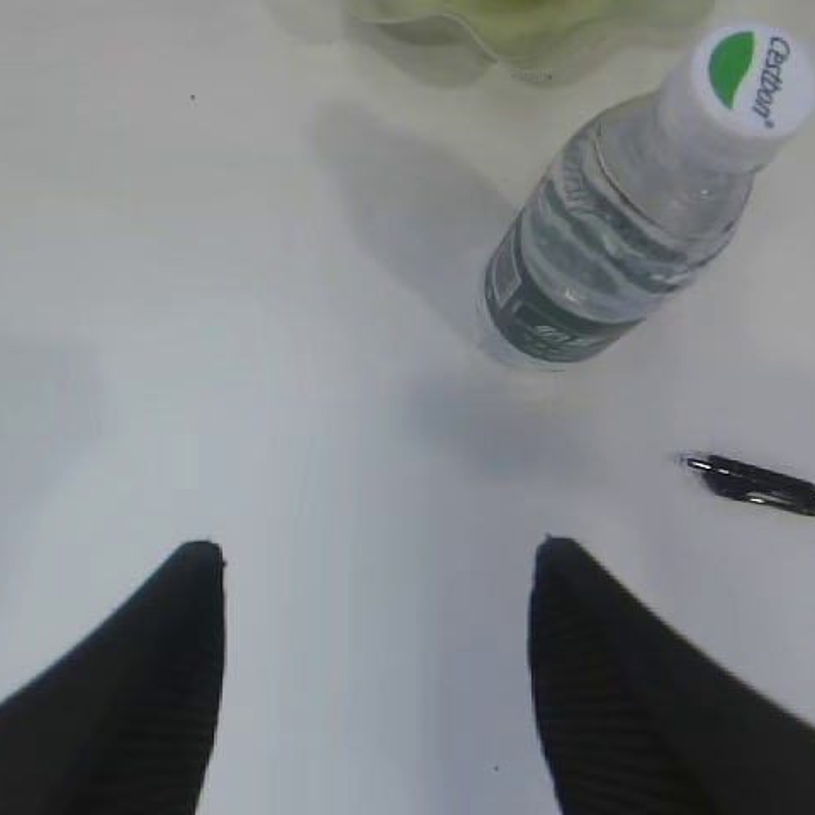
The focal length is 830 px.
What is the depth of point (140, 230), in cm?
35.1
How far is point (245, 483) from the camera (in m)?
0.330
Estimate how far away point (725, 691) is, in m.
0.080
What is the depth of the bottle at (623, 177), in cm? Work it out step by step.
Physical size ≈ 5.3 cm
Edge pixels: (577, 134), (709, 258)
Apparent size = √((709 − 577)² + (258 − 134)²) = 181 px
Depth = focal length × physical size / apparent size = 830 × 5.3 / 181 = 24.3 cm
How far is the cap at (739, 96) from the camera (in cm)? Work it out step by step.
Physical size ≈ 2.9 cm
Edge pixels: (693, 52), (785, 140)
Apparent size = √((785 − 693)² + (140 − 52)²) = 127 px
Depth = focal length × physical size / apparent size = 830 × 2.9 / 127 = 19.0 cm
